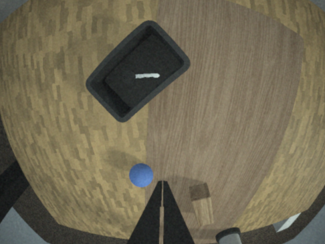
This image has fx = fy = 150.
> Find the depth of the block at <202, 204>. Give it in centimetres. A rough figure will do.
25
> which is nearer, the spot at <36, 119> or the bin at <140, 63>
bin at <140, 63>
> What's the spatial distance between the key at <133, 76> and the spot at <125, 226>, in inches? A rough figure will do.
16
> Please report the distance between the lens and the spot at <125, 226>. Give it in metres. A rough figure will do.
0.35
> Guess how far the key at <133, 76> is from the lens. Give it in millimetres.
203
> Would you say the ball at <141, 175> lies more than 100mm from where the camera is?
Yes.
